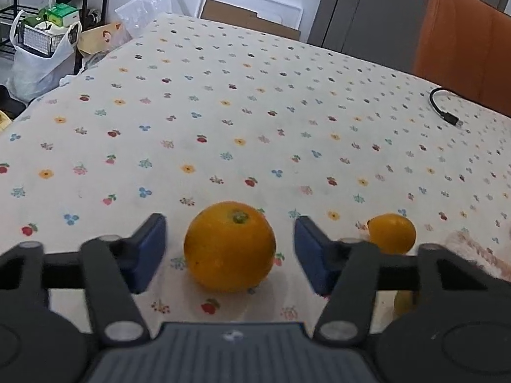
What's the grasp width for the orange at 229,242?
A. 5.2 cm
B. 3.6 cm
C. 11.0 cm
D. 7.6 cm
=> B. 3.6 cm
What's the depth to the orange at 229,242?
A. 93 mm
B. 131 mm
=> B. 131 mm
